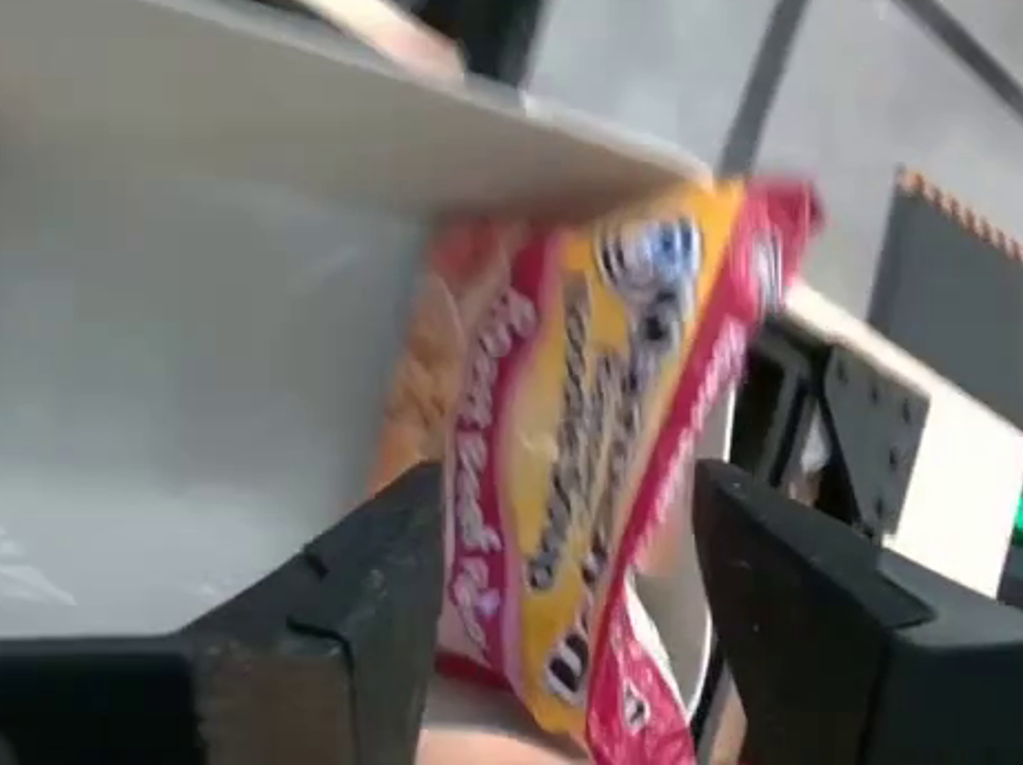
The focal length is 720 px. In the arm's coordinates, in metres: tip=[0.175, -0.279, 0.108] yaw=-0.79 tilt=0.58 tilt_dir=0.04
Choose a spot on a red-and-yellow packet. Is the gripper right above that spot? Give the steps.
Red-and-yellow packet: at (611, 466)
Going straight down, the gripper lands at: (404, 449)
Gap right in the picture ~ 0.024 m
Gap up in the picture ~ 0.000 m
Picture right, in the arm's axes = (cos(yaw), sin(yaw)) = (cos(-0.79), sin(-0.79)) = (0.704, -0.710)
Picture up, in the arm's axes = (-sin(yaw), cos(yaw)) = (0.710, 0.704)
Move = gap right * picture right + gap up * picture up = 0.024 * (0.704, -0.710) + 0.000 * (0.710, 0.704) = (0.017, -0.017) m
New position = tip + move = (0.175, -0.279) + (0.017, -0.017) = (0.192, -0.296) m
Distance to move = sqrt(0.017**2 + (-0.017)**2) = 0.024 m
Lined up (within 0.02 m)? 0.024 >= 0.02, so no
